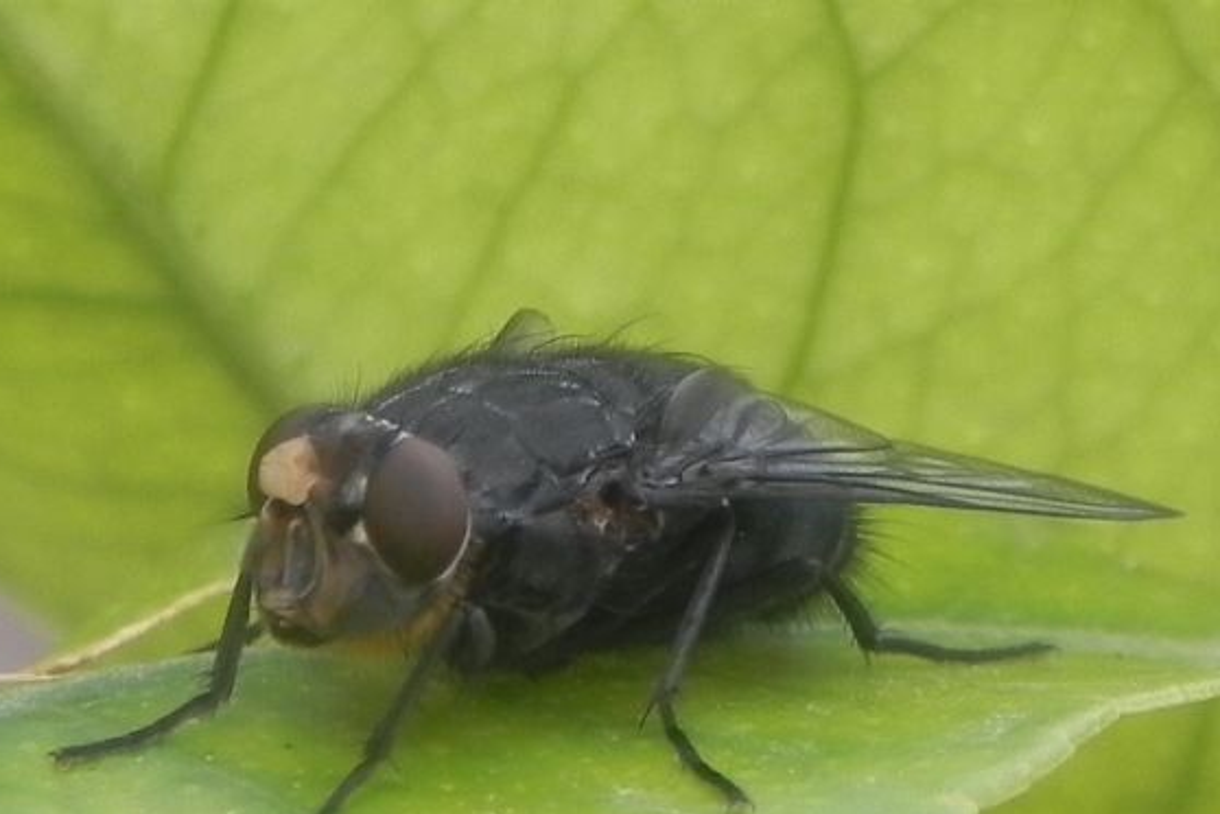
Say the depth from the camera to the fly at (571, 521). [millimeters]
57 millimeters.
